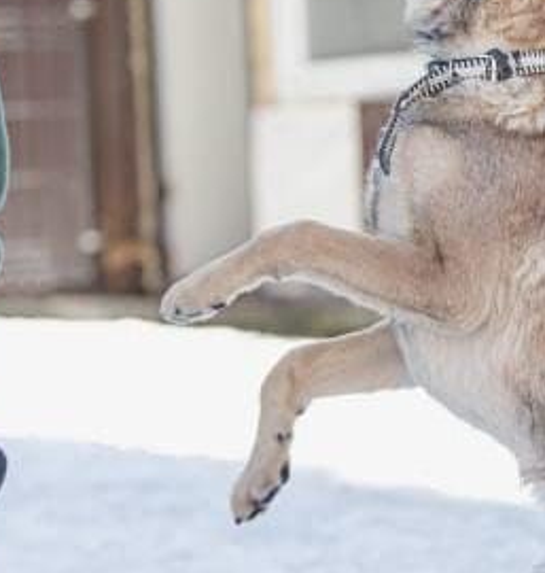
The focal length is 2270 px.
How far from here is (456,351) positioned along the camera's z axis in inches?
141

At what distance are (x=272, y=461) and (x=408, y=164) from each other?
527 mm

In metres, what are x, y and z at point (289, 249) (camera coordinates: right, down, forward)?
(0.03, -0.06, 3.61)

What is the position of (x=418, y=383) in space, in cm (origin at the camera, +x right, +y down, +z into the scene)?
(24, 16, 368)

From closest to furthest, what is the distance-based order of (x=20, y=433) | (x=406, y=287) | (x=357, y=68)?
(x=406, y=287) → (x=20, y=433) → (x=357, y=68)

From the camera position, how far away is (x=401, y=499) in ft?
20.1

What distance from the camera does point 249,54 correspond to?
10.7 meters

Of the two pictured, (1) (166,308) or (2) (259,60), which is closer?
(1) (166,308)

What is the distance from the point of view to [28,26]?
11.4 meters

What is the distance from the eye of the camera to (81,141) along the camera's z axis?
11.5m

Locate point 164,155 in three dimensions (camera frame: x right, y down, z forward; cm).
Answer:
(-54, -66, 1148)

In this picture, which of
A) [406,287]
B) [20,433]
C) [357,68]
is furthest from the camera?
[357,68]

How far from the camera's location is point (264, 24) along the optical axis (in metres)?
10.5

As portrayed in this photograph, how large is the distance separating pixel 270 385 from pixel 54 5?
7966 millimetres

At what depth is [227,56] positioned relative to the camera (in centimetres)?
1170

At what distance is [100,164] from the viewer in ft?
37.6

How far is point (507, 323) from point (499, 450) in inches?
131

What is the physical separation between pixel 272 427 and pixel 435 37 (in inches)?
29.5

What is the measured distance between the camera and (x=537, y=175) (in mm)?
3613

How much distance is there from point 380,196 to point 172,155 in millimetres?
7816

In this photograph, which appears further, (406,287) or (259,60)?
(259,60)

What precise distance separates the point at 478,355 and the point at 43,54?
812 centimetres

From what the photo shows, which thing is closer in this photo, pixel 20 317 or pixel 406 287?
pixel 406 287
